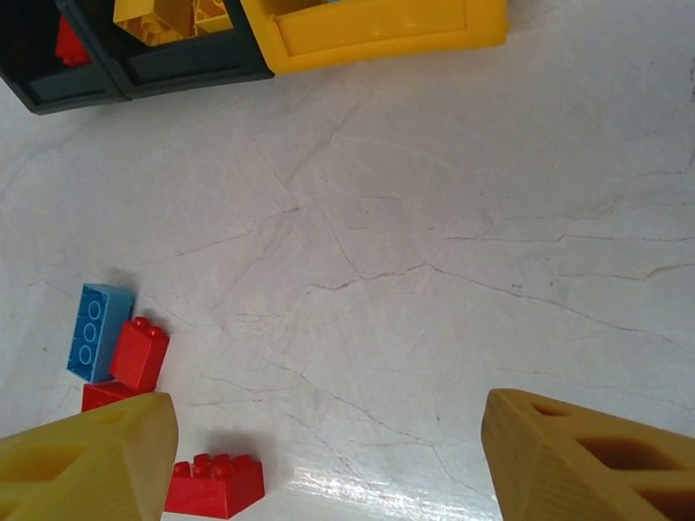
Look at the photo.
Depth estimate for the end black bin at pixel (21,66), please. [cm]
I'd estimate 35.2cm.
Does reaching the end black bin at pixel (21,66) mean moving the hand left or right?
Going by the photo, left.
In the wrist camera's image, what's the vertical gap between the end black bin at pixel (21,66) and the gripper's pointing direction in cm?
Target offset 4.4cm up.
